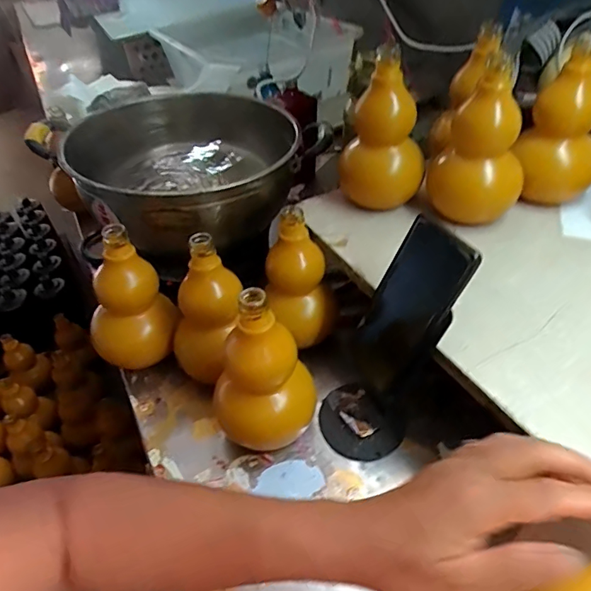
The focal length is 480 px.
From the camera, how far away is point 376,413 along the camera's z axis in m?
0.519

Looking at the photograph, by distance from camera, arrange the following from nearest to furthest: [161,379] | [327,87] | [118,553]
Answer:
[118,553] → [161,379] → [327,87]

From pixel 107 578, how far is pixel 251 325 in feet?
0.671

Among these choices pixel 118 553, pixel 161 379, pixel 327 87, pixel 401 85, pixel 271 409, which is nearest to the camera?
pixel 118 553

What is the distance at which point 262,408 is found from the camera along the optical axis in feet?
1.520

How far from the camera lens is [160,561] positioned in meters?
0.312

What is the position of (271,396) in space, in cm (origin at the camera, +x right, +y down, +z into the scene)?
(-2.3, 9.5, 45.4)

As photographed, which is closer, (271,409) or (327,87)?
(271,409)

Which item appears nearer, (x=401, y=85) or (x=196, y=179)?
(x=401, y=85)

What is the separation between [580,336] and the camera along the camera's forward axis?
431 millimetres

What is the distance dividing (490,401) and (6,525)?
0.353 metres

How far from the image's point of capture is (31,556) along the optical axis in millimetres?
291

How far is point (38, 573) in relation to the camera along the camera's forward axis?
29.1cm

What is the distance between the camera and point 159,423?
530 millimetres

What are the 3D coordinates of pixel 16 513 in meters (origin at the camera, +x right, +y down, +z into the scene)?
(-0.172, 0.134, 0.298)

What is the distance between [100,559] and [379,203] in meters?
0.462

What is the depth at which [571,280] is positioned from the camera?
1.603 feet

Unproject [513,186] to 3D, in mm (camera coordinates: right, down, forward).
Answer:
(241, -121, 536)

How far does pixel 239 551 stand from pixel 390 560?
0.325 ft

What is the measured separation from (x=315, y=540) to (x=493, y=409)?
196mm

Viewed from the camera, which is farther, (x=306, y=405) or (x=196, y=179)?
(x=196, y=179)

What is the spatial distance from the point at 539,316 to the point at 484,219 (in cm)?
15.1

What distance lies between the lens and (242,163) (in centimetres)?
69.5
